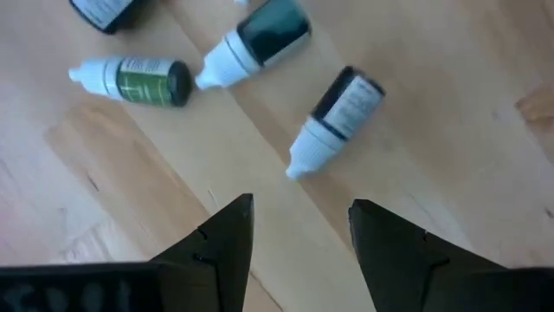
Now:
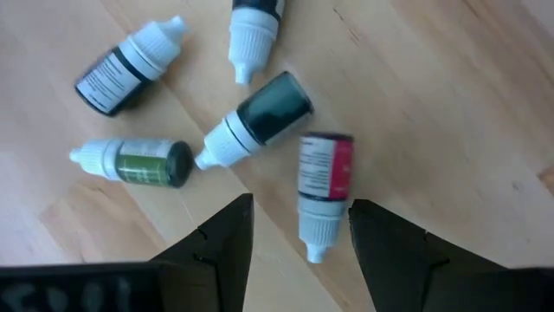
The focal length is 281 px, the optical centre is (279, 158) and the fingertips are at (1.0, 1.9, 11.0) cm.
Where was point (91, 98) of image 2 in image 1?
[87, 12]
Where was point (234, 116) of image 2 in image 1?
[234, 35]
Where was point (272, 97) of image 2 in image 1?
[272, 15]
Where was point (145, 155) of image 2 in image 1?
[146, 72]
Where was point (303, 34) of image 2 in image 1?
out of view
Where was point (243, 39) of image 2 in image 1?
out of view
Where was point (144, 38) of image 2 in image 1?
out of view
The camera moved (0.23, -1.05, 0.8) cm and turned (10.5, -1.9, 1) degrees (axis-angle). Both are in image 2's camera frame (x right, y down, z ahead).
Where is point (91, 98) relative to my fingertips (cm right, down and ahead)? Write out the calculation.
Match in image 1: (87, 12)
Lens distortion: small
Without the rotation = (87, 12) rotated by (-10.5, 1.9, -1) degrees = (111, 77)
Shift in y = 77 − 98 = -21 px
Pixels from centre = 77 − 158 = -81 px
Depth = (focal length × move down − pixels from centre × move ahead) / shift = (281 × (-1.05) − (-81) × 0.8) / (-21) = (-295.05 − (-64.8)) / (-21) = -230.25 / (-21) = 11.0 cm
Right of the camera = (x − centre x) × depth / focal length = (91 − 279) × 11.0 / 281 = -7.4 cm
Down from the camera = (y − centre y) × depth / focal length = (98 − 158) × 11.0 / 281 = -2.3 cm
Offset = (right, down, depth) − fingertips = (-7.4, -2.3, 11.0) − (1.0, 1.9, 11.0) = (-8.4, -4.2, 0.0) cm
If I closed now, would that point be between the fingertips? no
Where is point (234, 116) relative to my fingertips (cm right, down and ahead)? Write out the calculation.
Match in image 1: (234, 35)
Lens distortion: small
Without the rotation = (234, 35) rotated by (-10.5, 1.9, -1) degrees = (244, 93)
Shift in y = 93 − 116 = -23 px
Pixels from centre = 93 − 158 = -65 px
Depth = (focal length × move down − pixels from centre × move ahead) / shift = (281 × (-1.05) − (-65) × 0.8) / (-23) = (-295.05 − (-52)) / (-23) = -243.05 / (-23) = 10.6 cm
Right of the camera = (x − centre x) × depth / focal length = (234 − 279) × 10.6 / 281 = -1.7 cm
Down from the camera = (y − centre y) × depth / focal length = (116 − 158) × 10.6 / 281 = -1.6 cm
Offset = (right, down, depth) − fingertips = (-1.7, -1.6, 10.6) − (1.0, 1.9, 11.0) = (-2.7, -3.5, -0.4) cm
If I closed now, would that point be between the fingertips? no
